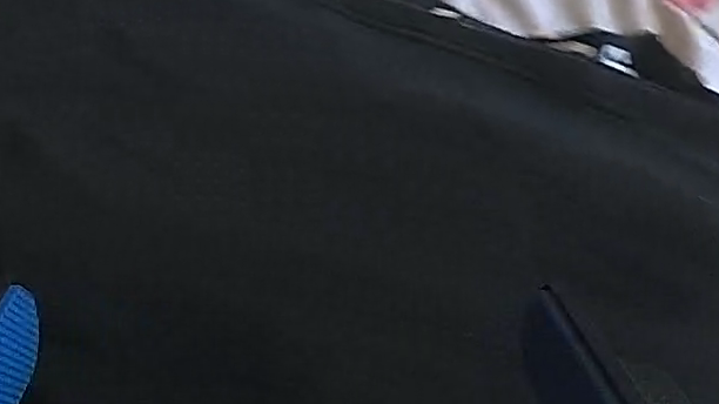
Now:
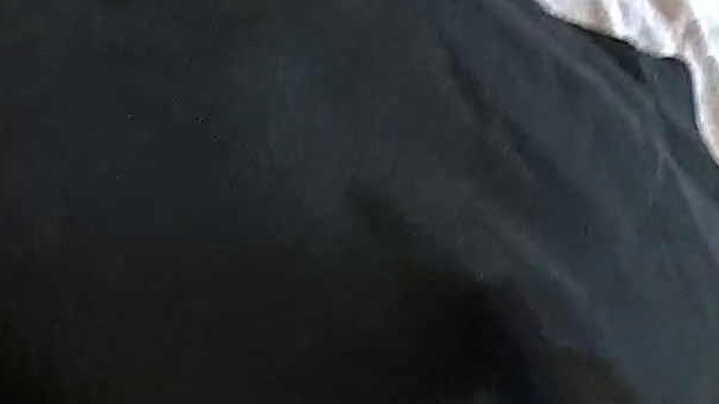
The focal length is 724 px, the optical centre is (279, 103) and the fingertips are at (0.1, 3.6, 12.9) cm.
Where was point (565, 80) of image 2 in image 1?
[231, 14]
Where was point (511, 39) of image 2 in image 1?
[183, 5]
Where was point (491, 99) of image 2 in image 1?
[162, 64]
